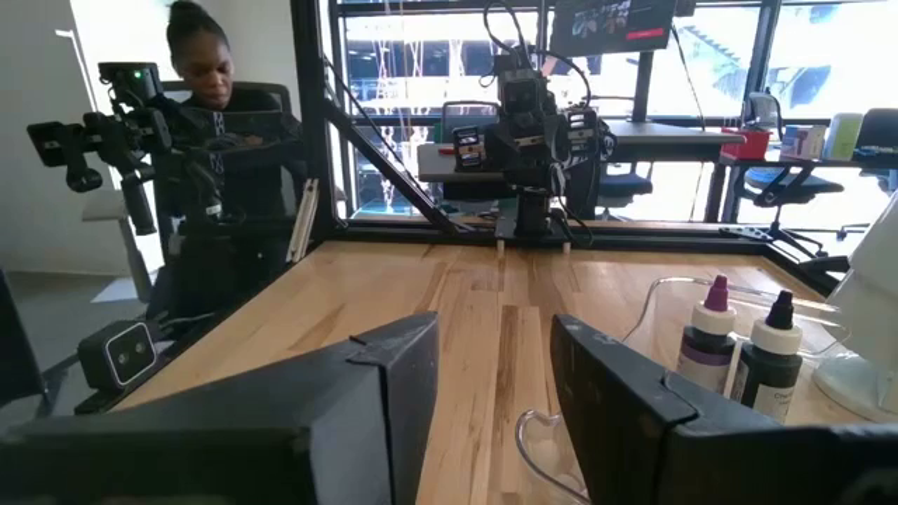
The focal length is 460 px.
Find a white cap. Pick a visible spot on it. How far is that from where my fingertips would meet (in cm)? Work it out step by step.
Where the fingertips would meet: pixel (501, 332), depth ~ 10.9 cm
White cap: pixel (712, 321), depth ~ 31.3 cm
Forward = object depth - fingertip depth = 31.3 - 10.9 = 20.4 cm
Right of the fingertips ~ 16.6 cm
Down from the fingertips ~ 2.8 cm
Total distance = sqrt(forward**2 + right**2 + down**2) = sqrt(20.4**2 + 16.6**2 + 2.8**2) = 26.4 cm
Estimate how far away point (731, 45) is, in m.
2.988
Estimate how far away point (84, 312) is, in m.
2.325
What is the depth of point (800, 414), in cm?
36.8
